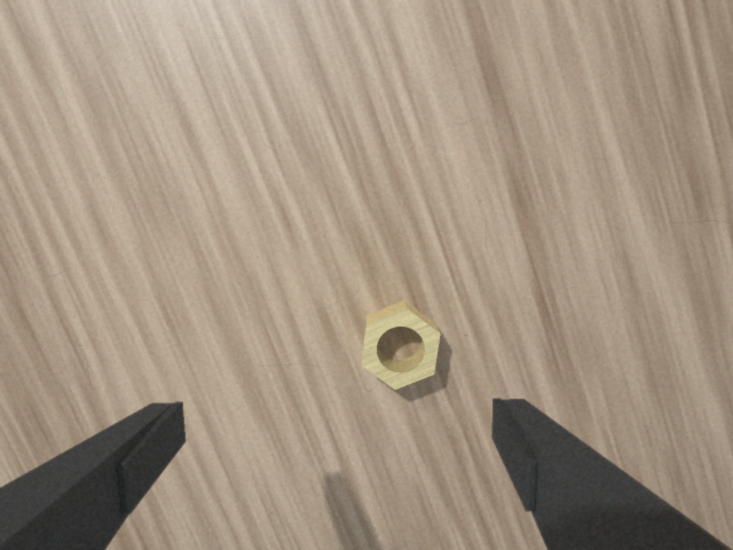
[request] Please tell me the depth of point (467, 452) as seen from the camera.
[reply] That's 203 mm.
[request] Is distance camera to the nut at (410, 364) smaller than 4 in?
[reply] no
